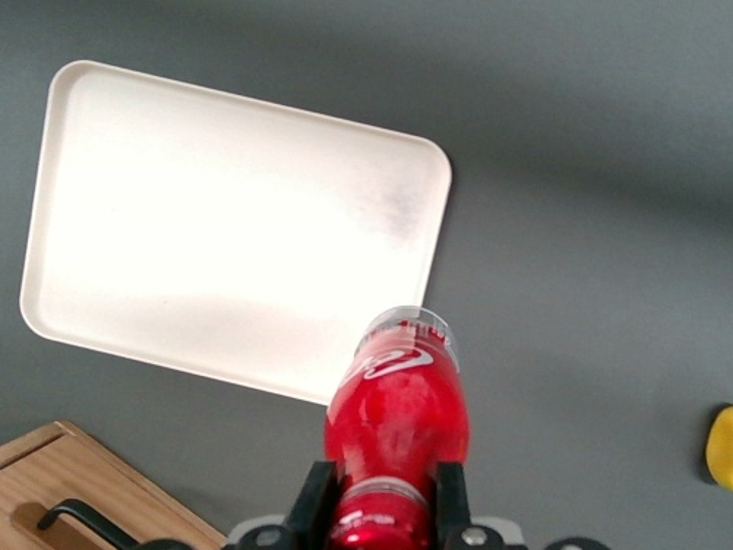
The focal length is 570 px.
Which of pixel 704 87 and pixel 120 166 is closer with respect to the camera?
pixel 704 87

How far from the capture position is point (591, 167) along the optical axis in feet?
1.69

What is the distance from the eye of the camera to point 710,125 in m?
0.50

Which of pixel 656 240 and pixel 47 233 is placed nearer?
pixel 656 240

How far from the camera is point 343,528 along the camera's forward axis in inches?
4.80

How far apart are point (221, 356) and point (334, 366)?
0.11m

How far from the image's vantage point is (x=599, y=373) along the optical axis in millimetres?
530

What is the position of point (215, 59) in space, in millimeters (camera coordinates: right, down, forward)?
(-139, -201, 546)

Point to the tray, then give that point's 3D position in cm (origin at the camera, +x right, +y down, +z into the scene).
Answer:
[231, 256], at (-12.9, -1.7, 55.8)

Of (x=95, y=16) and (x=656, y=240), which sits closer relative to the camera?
(x=656, y=240)

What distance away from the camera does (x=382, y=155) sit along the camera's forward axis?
535mm

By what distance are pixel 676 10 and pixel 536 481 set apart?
1.527 ft

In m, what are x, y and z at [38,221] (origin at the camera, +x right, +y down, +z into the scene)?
(-0.317, -0.051, 0.575)

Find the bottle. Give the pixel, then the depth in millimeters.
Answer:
[395,430], 159 millimeters

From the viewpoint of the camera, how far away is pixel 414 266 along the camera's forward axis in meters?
0.54

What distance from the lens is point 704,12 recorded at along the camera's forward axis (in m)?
0.50

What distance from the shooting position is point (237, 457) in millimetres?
575

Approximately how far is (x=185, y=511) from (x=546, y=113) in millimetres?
528

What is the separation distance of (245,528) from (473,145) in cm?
46.4
